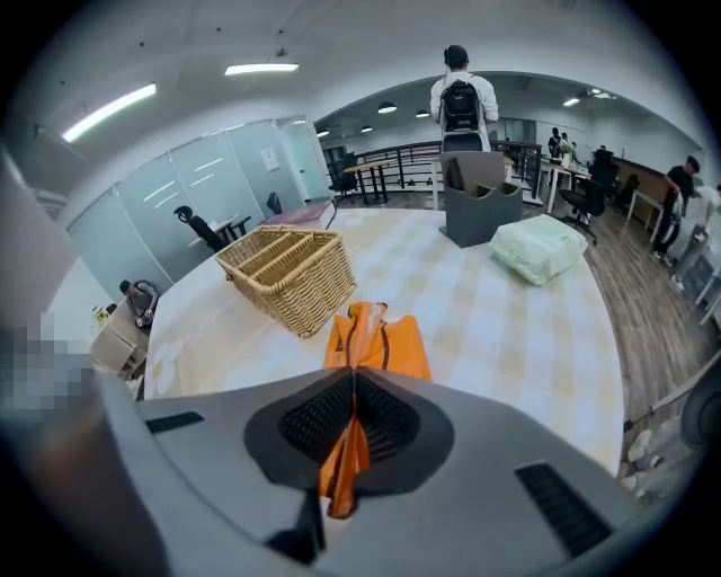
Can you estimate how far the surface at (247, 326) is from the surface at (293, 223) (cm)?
33.8 cm
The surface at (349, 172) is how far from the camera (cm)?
293.4 cm
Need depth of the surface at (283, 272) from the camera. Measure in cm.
22.6 cm
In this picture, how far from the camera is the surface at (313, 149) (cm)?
328.2 cm
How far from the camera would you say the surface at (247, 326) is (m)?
0.253 m
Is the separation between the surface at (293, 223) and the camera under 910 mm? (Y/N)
Y
